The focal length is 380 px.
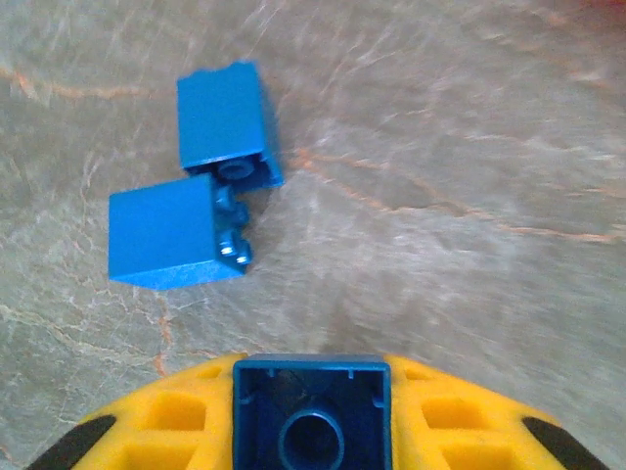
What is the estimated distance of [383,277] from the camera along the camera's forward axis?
14.6 centimetres

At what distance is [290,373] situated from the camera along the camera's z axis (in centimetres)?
8.4

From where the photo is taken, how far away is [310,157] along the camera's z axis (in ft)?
0.539

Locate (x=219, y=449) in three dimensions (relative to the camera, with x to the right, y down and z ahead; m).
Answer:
(-0.016, 0.037, 0.064)

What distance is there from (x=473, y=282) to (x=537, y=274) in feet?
0.075

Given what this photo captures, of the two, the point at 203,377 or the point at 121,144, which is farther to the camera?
the point at 121,144

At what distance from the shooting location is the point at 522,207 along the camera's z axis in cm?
14.6

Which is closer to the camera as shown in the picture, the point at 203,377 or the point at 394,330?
the point at 203,377

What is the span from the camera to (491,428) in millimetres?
68

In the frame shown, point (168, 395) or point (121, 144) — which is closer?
point (168, 395)

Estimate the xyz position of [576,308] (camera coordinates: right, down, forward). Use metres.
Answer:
(0.092, 0.027, 0.134)

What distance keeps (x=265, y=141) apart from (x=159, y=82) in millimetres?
89

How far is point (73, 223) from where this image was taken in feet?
0.562

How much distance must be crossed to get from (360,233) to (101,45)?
16.9 centimetres

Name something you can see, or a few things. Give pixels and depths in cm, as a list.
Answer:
- blue brick [310,415]: 7.6 cm

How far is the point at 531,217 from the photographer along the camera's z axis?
0.475ft

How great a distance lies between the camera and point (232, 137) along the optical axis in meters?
0.135

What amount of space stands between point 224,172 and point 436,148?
8.7cm
